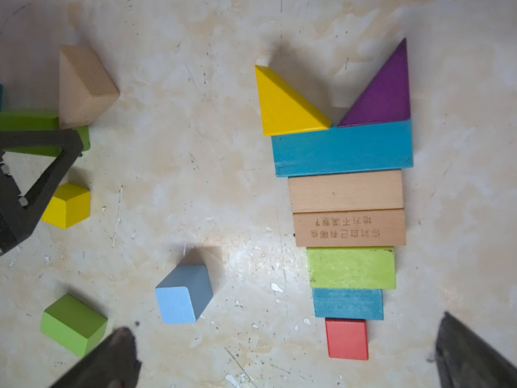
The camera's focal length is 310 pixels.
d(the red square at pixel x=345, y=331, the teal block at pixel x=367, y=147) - 13.1 centimeters
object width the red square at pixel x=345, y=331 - 2.9 centimeters
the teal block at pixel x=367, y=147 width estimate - 2.8 centimeters
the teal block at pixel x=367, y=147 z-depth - 19.9 centimeters
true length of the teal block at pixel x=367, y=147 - 8.9 centimeters
